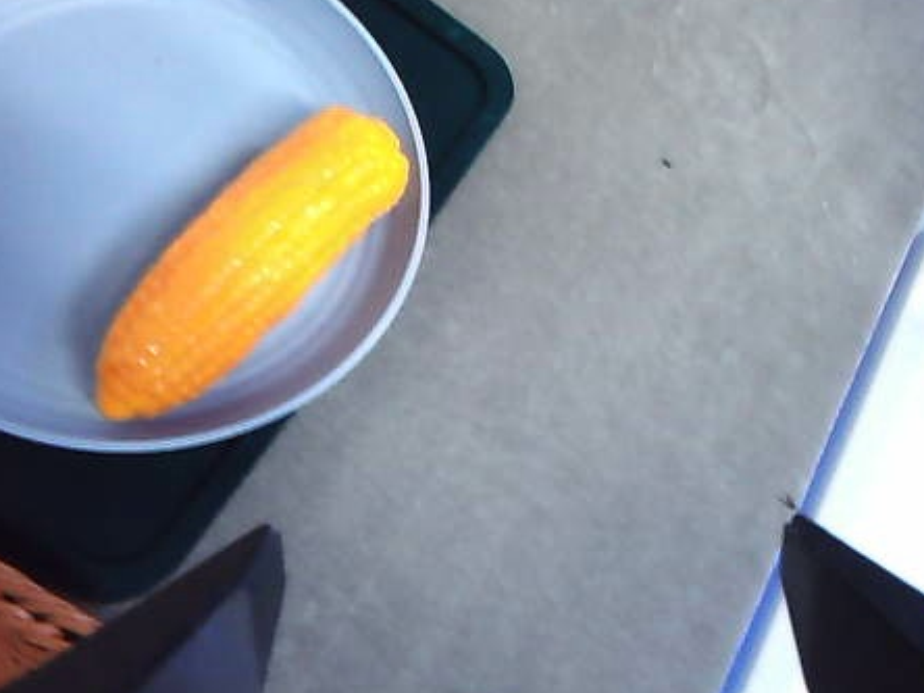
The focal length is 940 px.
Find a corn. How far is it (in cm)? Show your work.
Location: (254, 257)
Edge pixels: (101, 410), (383, 121)
Size in pixels = √((383 - 101)² + (410 - 121)²) = 404 px
Physical size ≈ 14.0 cm
Depth = focal length · physical size / size in pixels = 940 · 14.0 / 404 = 32.6 cm
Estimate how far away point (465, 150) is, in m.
0.408
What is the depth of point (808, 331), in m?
0.447
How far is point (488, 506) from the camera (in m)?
0.374
